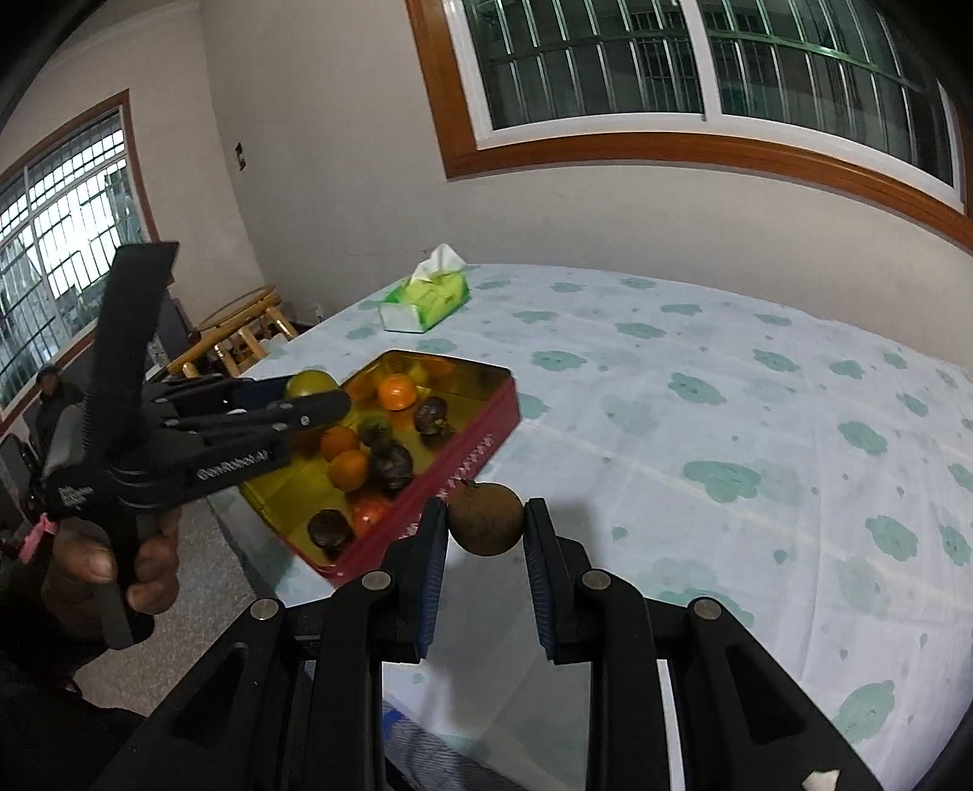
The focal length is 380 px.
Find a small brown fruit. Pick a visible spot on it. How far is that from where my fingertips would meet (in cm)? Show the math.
Where the fingertips would meet: pixel (487, 517), depth ~ 12.9 cm
Small brown fruit: pixel (485, 519), depth ~ 11.0 cm
Ahead = object depth - fingertip depth = 11.0 - 12.9 = -1.9 cm
Right of the fingertips ~ -0.1 cm
Down from the fingertips ~ -0.5 cm
Straight-line distance = sqrt(ahead**2 + right**2 + down**2) = sqrt((-1.9)**2 + (-0.1)**2 + (-0.5)**2) = 2.0 cm
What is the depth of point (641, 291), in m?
0.56
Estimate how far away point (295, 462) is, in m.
0.35
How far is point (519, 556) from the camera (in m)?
0.24
